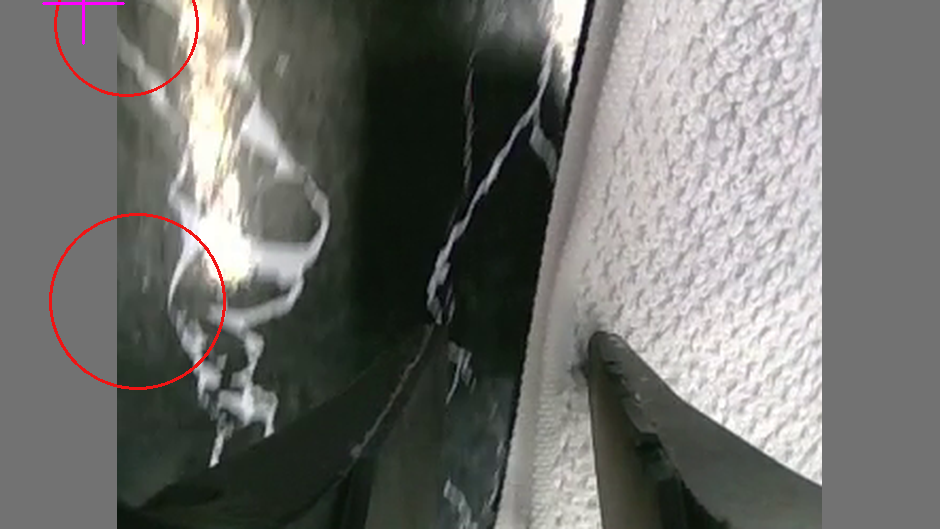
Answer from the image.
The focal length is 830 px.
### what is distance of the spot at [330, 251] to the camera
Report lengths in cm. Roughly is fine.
15

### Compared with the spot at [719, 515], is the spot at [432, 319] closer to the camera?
no

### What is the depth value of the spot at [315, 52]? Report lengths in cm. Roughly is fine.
13

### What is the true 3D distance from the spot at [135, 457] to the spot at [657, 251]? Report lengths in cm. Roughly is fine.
10

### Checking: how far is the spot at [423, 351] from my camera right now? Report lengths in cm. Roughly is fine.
14

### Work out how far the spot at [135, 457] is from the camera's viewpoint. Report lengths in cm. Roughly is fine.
16

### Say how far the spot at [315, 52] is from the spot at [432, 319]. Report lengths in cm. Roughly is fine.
5

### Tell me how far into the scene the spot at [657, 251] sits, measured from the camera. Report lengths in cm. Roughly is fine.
14

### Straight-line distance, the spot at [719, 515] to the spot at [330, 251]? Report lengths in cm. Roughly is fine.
9

